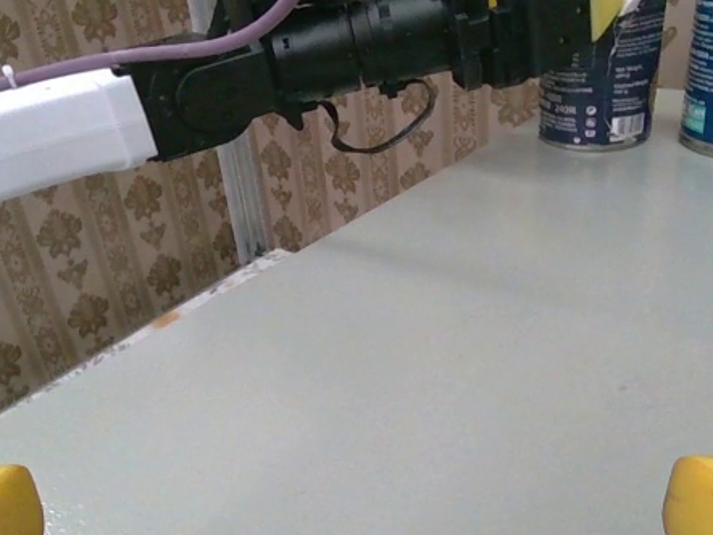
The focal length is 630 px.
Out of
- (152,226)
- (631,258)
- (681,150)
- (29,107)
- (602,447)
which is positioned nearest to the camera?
(602,447)

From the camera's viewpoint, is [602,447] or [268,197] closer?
[602,447]

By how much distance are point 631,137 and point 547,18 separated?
114 millimetres

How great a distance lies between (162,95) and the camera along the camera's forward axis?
33.2cm

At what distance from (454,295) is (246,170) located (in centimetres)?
86.4

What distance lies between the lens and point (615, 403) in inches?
8.09

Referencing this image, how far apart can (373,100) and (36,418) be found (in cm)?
71.8

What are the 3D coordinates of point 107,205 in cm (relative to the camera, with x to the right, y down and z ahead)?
(-37.0, -9.2, 92.4)

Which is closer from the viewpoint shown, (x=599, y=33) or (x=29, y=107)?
(x=29, y=107)

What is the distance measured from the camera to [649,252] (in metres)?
0.288

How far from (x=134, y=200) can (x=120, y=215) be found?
0.104ft

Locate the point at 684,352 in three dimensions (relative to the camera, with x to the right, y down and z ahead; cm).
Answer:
(11.6, 3.0, 22.4)

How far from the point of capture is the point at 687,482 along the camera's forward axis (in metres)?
0.089

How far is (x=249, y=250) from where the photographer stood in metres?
1.154

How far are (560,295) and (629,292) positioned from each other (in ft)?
0.091

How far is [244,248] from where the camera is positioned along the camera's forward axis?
1151 mm

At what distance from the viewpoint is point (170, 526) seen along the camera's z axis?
180 mm

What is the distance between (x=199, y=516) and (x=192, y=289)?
0.943 m

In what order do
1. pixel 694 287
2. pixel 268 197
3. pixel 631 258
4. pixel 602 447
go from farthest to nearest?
pixel 268 197
pixel 631 258
pixel 694 287
pixel 602 447

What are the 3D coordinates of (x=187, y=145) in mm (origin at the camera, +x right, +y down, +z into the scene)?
(-95, -69, 353)

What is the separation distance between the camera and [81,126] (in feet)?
1.069

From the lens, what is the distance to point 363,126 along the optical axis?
0.904m

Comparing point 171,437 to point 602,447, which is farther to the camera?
point 171,437
